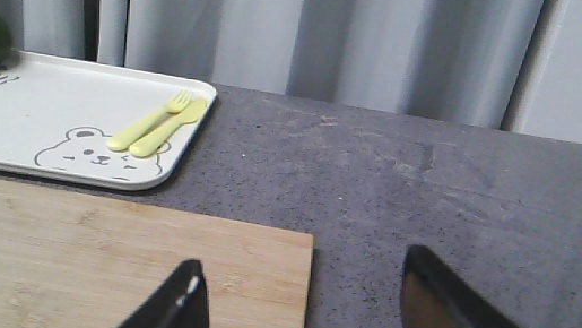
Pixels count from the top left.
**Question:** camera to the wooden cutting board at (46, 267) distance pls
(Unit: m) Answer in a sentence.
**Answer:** It's 0.372 m away.

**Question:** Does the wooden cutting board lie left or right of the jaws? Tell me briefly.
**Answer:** From what I can see, left.

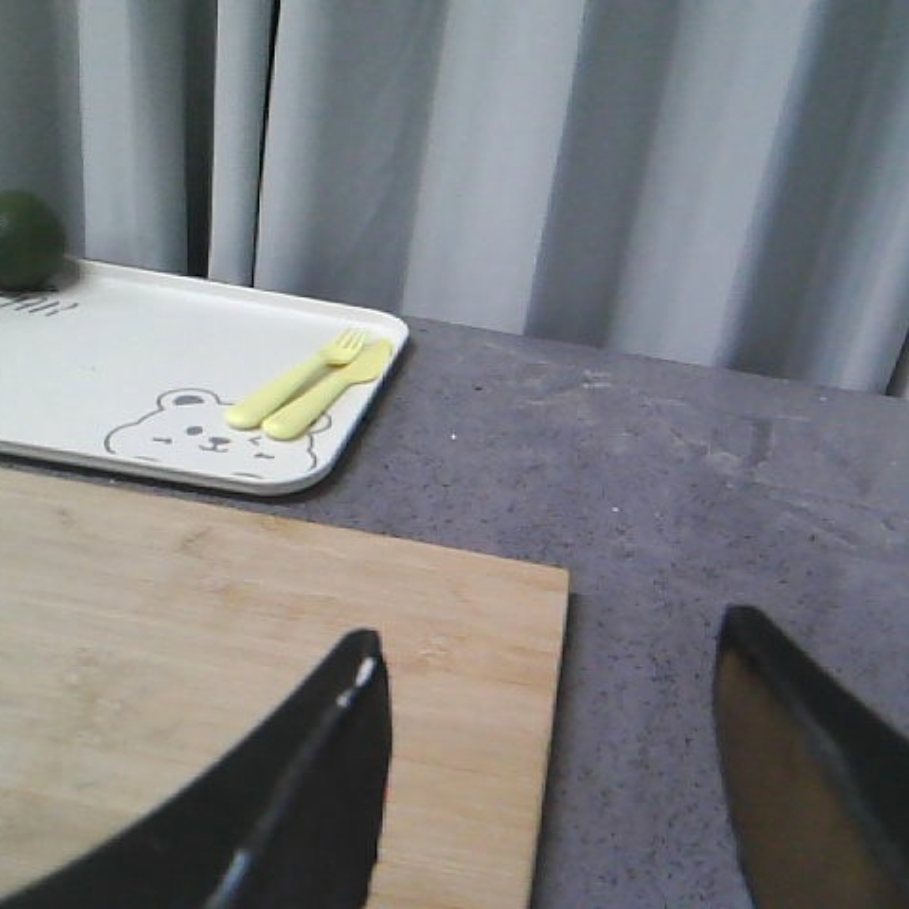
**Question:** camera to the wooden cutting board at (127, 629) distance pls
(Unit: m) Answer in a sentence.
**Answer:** It's 0.373 m away.

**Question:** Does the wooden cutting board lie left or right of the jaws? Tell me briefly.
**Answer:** From what I can see, left.

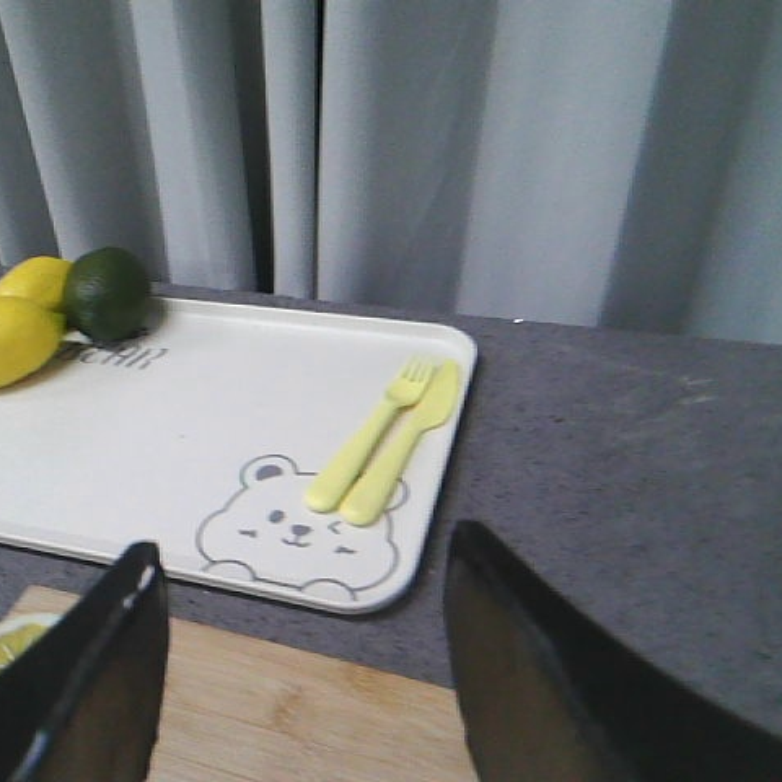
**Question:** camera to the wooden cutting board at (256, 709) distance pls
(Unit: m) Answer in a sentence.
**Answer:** It's 0.349 m away.

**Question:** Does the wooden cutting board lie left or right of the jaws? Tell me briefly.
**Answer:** From what I can see, left.

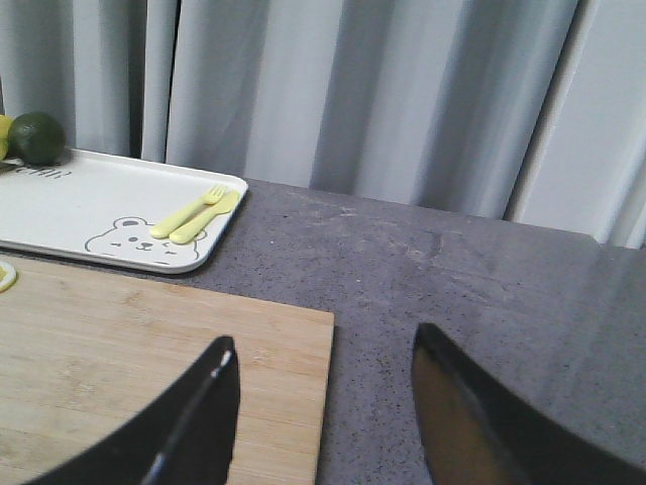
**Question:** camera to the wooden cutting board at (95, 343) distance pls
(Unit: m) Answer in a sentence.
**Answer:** It's 0.372 m away.

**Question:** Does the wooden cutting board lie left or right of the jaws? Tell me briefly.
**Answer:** From what I can see, left.

